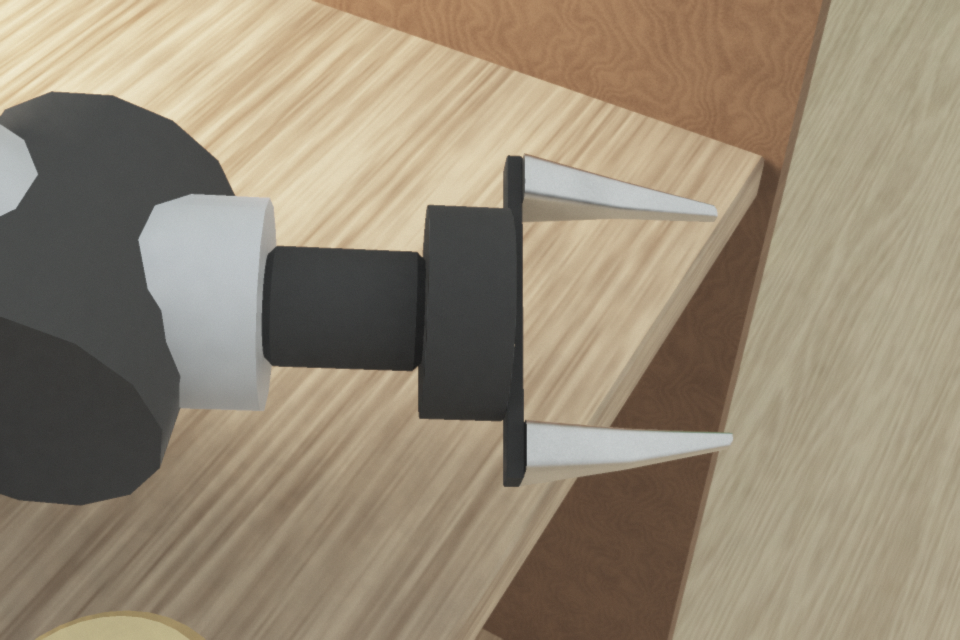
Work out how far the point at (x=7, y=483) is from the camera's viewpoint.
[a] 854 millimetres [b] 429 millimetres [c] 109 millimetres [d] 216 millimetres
[b] 429 millimetres

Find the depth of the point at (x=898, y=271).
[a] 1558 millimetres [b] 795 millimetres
[a] 1558 millimetres

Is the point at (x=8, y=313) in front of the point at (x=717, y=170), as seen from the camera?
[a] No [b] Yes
[b] Yes

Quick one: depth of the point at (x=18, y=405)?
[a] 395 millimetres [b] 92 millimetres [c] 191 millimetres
[a] 395 millimetres

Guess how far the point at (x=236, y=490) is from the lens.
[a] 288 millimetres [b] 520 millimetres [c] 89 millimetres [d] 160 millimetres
[b] 520 millimetres

